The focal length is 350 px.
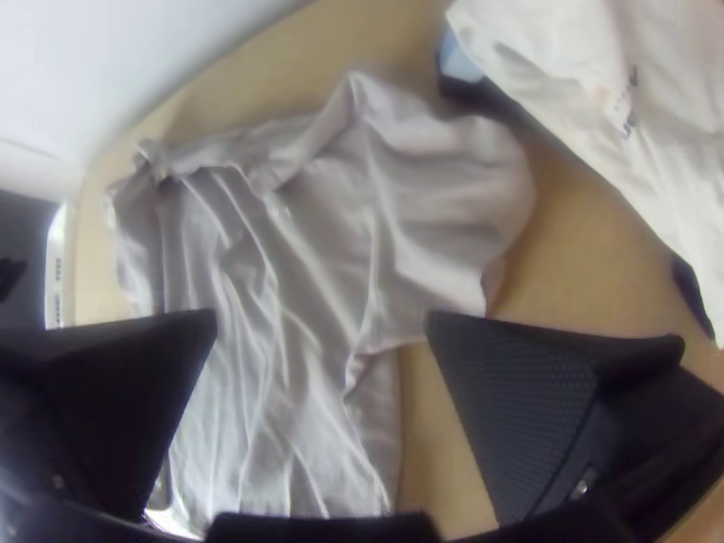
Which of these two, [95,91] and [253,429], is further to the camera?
[95,91]

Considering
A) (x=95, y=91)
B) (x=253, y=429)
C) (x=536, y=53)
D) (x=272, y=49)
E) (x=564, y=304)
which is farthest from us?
(x=95, y=91)

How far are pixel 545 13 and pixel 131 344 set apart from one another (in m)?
0.247

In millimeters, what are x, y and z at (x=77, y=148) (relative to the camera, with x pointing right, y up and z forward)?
(-958, 393, 820)

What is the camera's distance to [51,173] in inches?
36.77

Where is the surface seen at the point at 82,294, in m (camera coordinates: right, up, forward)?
(-0.597, -0.070, 0.569)

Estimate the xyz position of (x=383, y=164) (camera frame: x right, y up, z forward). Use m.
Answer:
(0.017, 0.079, 0.250)

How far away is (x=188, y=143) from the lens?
1.352 ft

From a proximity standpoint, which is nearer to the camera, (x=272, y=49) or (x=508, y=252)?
(x=508, y=252)

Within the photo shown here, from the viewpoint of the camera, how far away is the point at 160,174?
0.383 meters

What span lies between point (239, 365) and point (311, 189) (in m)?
0.190

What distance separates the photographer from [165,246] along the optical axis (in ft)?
1.266

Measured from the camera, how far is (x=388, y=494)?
0.236 m

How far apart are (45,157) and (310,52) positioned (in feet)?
3.966

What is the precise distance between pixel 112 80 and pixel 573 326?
96.4 cm

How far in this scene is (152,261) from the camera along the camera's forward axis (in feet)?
1.249

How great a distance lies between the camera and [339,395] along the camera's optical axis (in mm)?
273

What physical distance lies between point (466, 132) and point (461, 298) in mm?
111

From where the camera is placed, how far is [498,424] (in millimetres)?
74

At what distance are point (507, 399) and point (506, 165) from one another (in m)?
0.173

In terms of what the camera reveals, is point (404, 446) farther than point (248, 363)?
No

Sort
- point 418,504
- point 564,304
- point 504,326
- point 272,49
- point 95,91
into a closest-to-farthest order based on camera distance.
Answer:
point 504,326 < point 564,304 < point 418,504 < point 272,49 < point 95,91

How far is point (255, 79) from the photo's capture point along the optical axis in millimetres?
362
